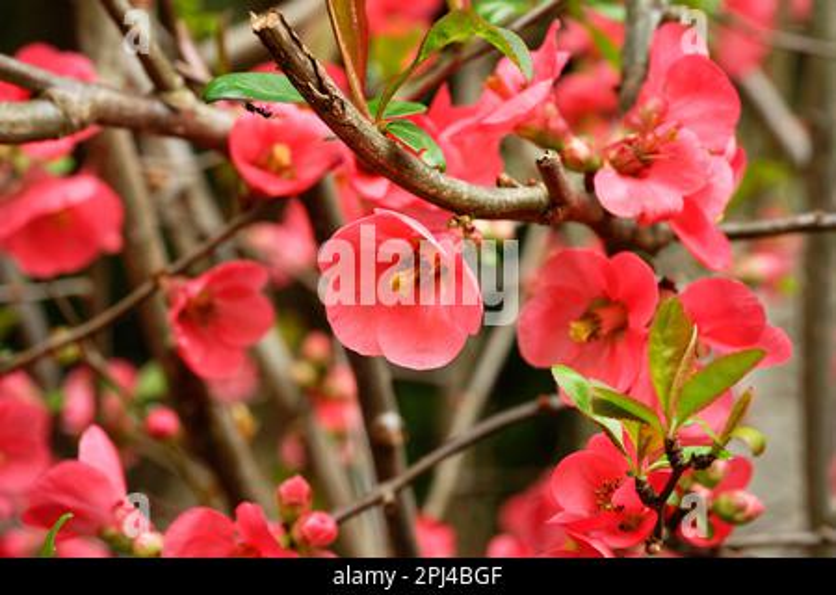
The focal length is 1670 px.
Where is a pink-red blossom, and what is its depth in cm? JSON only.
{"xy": [398, 292], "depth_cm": 36.2}
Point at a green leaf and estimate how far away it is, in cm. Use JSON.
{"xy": [461, 34], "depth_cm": 35.1}
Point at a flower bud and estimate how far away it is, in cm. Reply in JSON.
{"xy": [738, 506], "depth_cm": 40.6}
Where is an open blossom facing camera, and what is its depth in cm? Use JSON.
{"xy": [677, 149], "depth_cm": 38.1}
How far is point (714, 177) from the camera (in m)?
0.384
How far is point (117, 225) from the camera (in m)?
0.534
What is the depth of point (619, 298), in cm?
38.5
